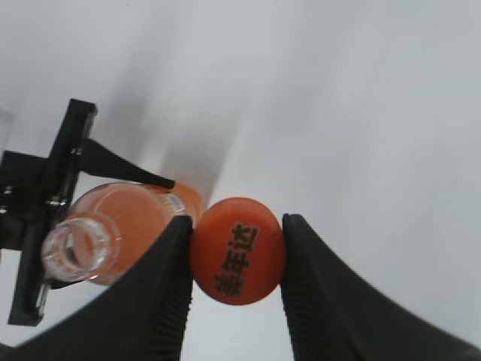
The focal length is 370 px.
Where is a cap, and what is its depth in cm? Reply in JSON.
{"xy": [237, 250], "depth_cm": 10.2}
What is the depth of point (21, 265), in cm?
25.2
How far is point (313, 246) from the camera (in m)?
0.10
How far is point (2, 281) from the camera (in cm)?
40.2
